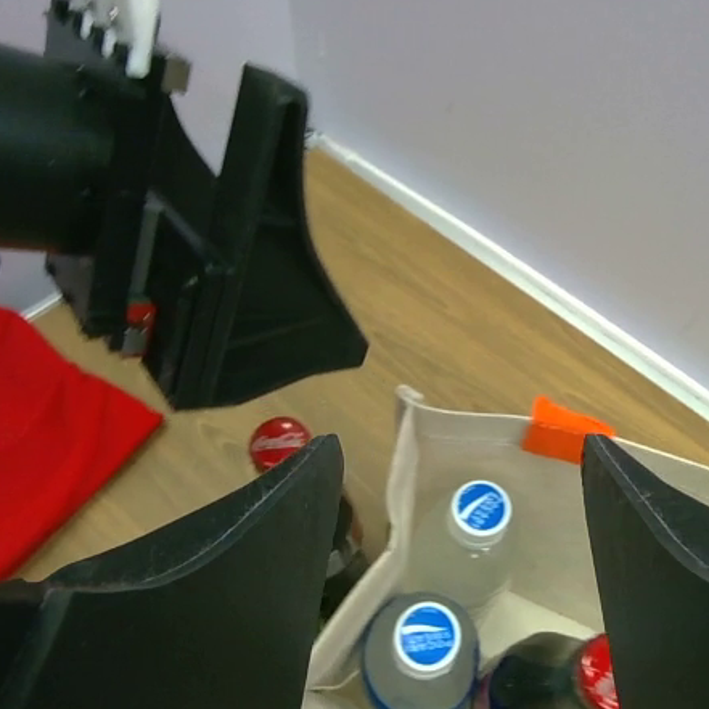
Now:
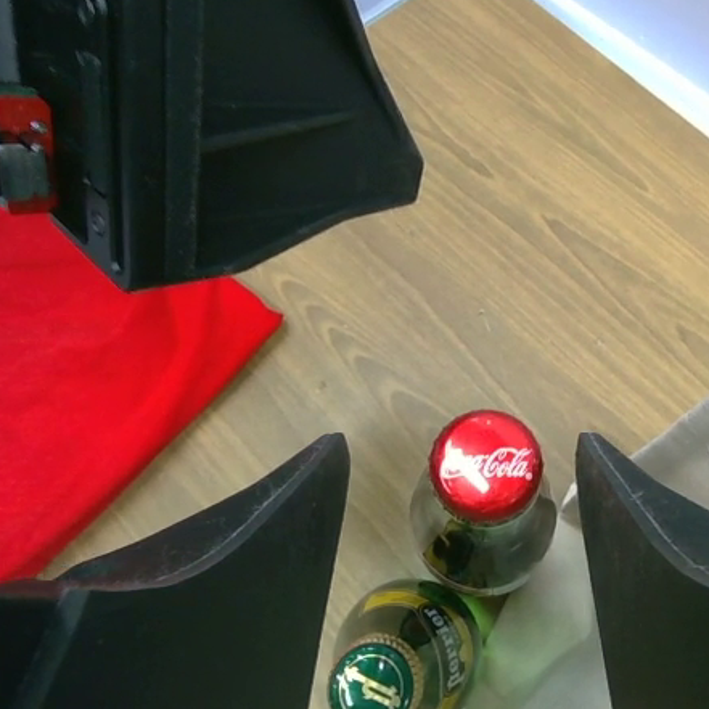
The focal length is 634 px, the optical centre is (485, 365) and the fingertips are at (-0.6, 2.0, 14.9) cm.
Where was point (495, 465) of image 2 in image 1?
[286, 443]
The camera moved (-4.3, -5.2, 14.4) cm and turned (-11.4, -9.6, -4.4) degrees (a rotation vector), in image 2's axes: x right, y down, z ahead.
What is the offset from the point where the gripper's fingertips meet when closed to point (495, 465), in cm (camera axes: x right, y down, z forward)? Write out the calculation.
Same point in image 1: (286, 443)
Lens distortion: small
Corrected for the turn = (286, 443) rotated by (11.4, 9.6, 4.4) degrees = (398, 305)
Disparity in y = 305 − 465 = -160 px
Pixels from centre = 305 − 365 = -60 px
Depth = (focal length × move down − pixels from centre × move ahead) ÷ disparity = (634 × (-5.2) − (-60) × 14.4) ÷ (-160) = (-3296.8 − (-864)) ÷ (-160) = -2432.8 ÷ (-160) = 15.2 cm
Right of the camera = (x − centre x) × depth ÷ focal length = (495 − 485) × 15.2 ÷ 634 = 0.2 cm
Down from the camera = (y − centre y) × depth ÷ focal length = (465 − 365) × 15.2 ÷ 634 = 2.4 cm
From the fingertips = (right, down, depth) − fingertips = (0.2, 2.4, 15.2) − (-0.6, 2.0, 14.9) = (0.8, 0.4, 0.3) cm
Would the fingertips close on that exact spot? yes
